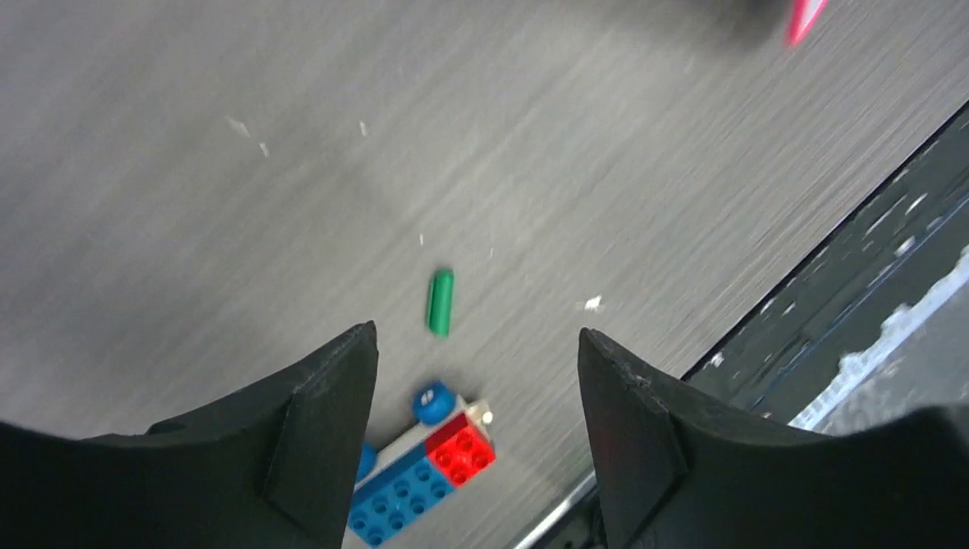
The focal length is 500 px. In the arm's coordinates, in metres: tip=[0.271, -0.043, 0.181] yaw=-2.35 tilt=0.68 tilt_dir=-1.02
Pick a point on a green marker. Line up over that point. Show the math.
Green marker: at (442, 283)
Spot straight below the gripper: (428, 248)
Offset right in the picture: about 0.008 m
Offset up in the picture: about -0.021 m
Picture right, in the arm's axes = (cos(yaw), sin(yaw)) = (cos(-2.35), sin(-2.35)) = (-0.703, -0.711)
Picture up, in the arm's axes = (-sin(yaw), cos(yaw)) = (0.711, -0.703)
Move = offset right * picture right + offset up * picture up = 0.008 * (-0.703, -0.711) + (-0.021) * (0.711, -0.703) = (-0.021, 0.009) m
New position = tip + move = (0.271, -0.043) + (-0.021, 0.009) = (0.250, -0.034) m
Length of the move = sqrt((-0.021)^2 + 0.009^2) = 0.023 m
Lined up before the move (within 0.02 m)? 0.023 >= 0.02, so no
